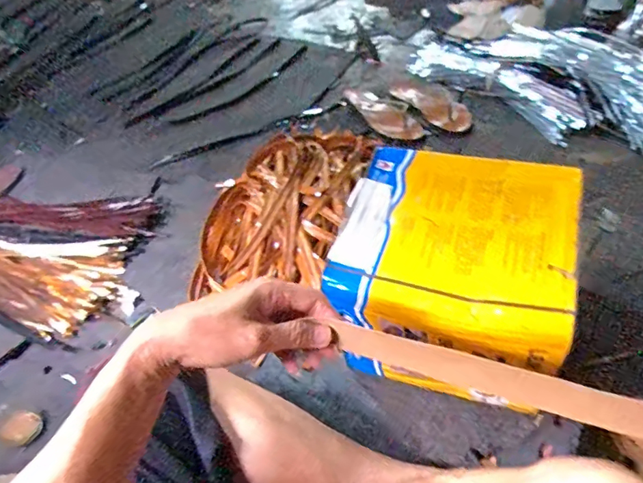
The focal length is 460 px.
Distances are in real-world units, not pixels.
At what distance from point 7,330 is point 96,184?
1.705 feet

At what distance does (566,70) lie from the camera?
100.2 cm

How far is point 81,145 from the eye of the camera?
1261 mm

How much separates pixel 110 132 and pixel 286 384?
2.990ft

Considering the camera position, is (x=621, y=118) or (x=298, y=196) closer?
(x=298, y=196)

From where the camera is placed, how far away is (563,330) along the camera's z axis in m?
0.413

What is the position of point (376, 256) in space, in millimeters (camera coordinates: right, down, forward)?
(62, 16, 510)

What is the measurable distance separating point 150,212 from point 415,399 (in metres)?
0.628

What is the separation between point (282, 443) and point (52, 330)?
0.539m

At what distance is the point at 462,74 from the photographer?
1.143 metres

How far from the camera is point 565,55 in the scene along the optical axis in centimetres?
103.3

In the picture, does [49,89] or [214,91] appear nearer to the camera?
[214,91]

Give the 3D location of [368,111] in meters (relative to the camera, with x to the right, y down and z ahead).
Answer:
(0.111, -0.301, 1.073)

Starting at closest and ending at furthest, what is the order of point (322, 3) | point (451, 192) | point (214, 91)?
point (451, 192), point (214, 91), point (322, 3)

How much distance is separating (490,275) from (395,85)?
82.2cm

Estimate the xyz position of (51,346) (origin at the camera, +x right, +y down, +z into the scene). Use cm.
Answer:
(-45.0, 17.6, 82.2)

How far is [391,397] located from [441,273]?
0.240 metres

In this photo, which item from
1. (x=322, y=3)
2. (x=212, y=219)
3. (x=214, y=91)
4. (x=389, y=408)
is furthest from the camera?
(x=322, y=3)

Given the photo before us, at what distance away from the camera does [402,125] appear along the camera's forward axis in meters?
1.034

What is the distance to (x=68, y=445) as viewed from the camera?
325 millimetres

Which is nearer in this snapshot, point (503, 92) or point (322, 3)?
point (503, 92)

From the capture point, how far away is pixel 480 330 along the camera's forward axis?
43.5cm

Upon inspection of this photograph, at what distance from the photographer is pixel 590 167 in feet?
2.861
